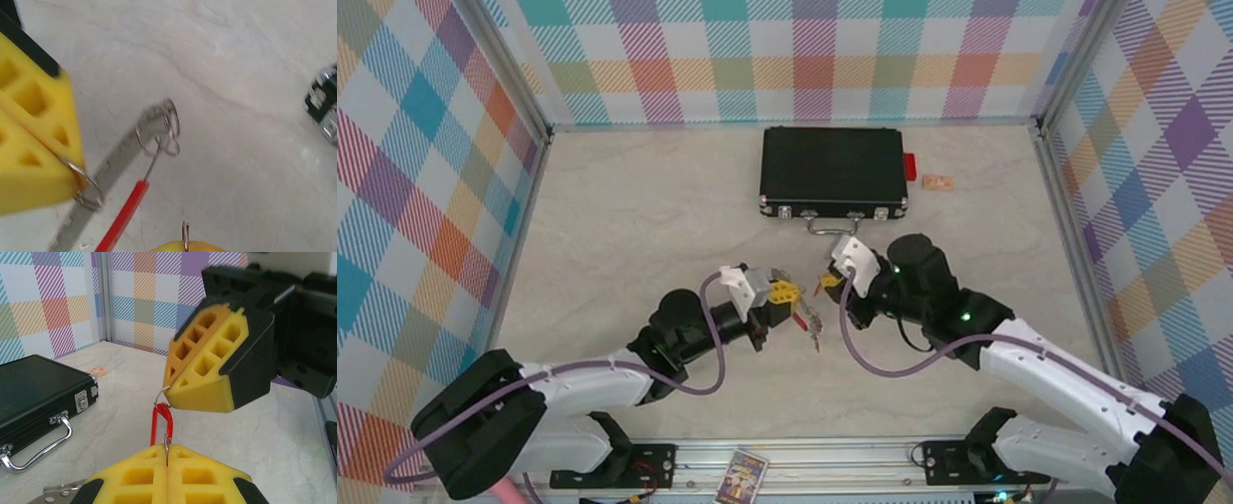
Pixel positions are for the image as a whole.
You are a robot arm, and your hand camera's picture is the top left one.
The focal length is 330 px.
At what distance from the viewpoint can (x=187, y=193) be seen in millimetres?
316

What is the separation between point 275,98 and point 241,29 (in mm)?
137

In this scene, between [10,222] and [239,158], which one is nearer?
[10,222]

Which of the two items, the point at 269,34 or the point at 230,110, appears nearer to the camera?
the point at 230,110

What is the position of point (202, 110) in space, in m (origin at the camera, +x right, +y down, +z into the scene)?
(0.040, -0.018, 0.380)

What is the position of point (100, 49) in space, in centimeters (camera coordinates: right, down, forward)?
(-8.9, -10.0, 43.6)

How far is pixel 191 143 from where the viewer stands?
350 mm

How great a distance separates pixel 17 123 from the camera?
0.325 feet

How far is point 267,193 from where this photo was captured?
1.043 ft

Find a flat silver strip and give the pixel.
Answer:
(70, 229)

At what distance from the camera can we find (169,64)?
0.42 meters

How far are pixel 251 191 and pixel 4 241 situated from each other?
23.0cm

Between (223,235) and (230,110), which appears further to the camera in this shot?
(230,110)

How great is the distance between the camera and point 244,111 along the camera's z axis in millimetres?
381

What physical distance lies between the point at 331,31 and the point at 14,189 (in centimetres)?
51.0

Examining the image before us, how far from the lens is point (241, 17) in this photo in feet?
1.62

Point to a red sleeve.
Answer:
[118, 230]

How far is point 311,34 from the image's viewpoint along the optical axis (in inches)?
18.82
